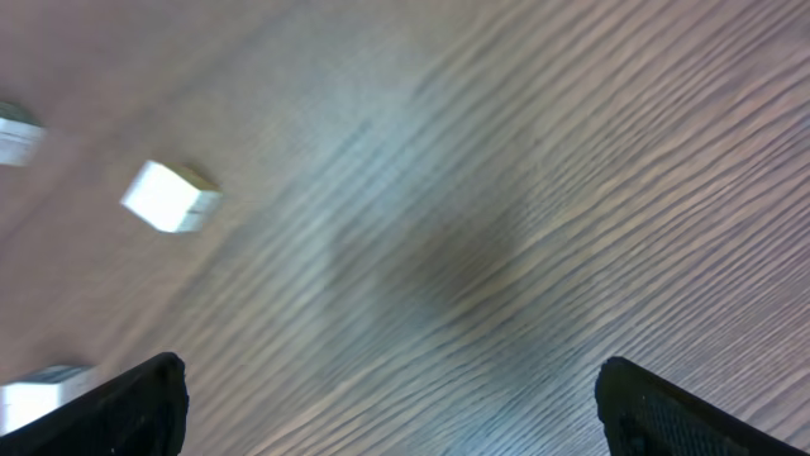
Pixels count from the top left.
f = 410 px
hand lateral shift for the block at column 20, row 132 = 0.24 meters left.
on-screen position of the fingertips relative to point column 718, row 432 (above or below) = Above.
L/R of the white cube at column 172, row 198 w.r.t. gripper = Left.
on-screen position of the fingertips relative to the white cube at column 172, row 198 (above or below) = Below.
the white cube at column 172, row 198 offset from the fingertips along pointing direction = 0.15 meters.
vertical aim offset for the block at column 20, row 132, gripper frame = 0.02 meters up.
